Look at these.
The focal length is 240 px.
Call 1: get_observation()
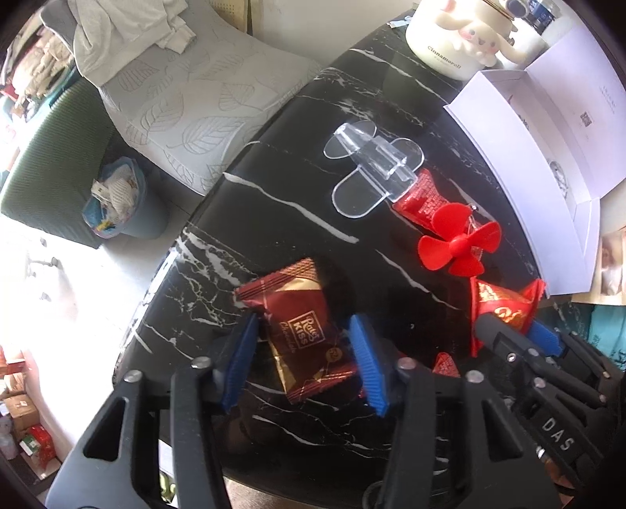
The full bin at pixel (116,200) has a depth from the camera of 53.5 centimeters.
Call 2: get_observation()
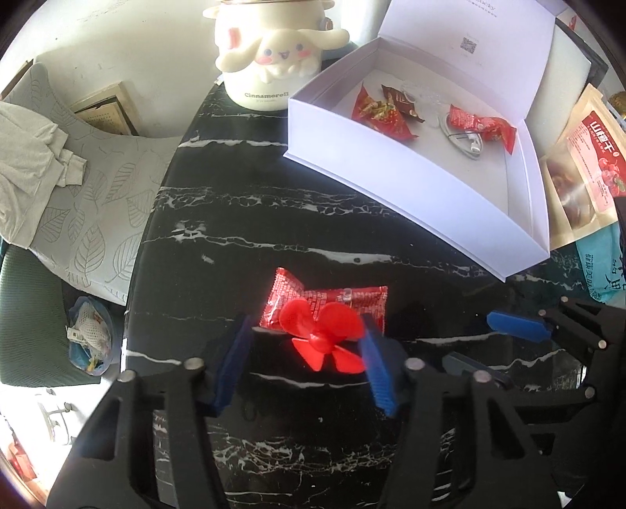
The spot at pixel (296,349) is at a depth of 13.4 centimeters.
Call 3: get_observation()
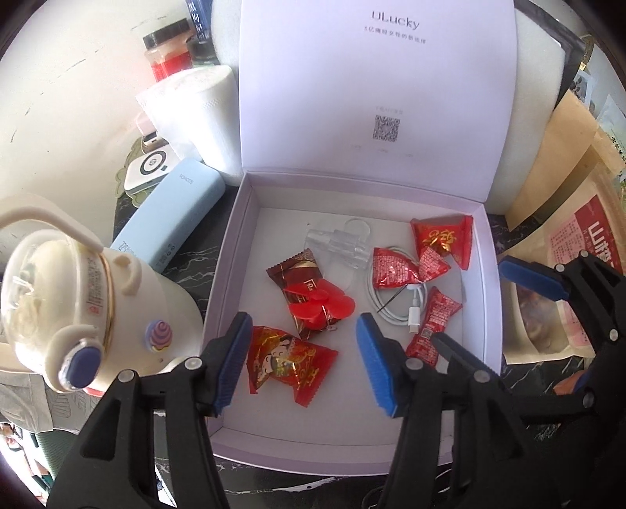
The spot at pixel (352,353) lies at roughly 18.1 centimeters from the camera.
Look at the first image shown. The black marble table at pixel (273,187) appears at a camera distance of 13.7 centimeters.
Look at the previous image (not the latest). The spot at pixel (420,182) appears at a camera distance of 13.5 centimeters.
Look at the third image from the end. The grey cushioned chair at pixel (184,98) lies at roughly 43.3 centimeters from the camera.
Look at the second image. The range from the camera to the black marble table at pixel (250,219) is 16.3 centimeters.
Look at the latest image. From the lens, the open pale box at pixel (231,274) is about 17.6 centimeters away.
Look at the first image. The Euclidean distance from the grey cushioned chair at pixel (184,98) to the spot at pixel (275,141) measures 49.1 centimeters.
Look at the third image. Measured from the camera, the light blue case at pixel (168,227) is 20.3 centimeters away.
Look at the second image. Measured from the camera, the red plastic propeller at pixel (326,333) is 11.1 centimeters away.
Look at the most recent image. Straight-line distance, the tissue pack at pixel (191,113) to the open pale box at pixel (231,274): 13.3 centimeters.
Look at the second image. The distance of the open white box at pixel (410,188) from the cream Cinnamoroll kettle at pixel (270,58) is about 13.3 centimeters.
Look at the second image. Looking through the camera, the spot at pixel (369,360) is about 9.3 centimeters away.
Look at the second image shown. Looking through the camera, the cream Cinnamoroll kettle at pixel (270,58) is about 12.6 centimeters away.
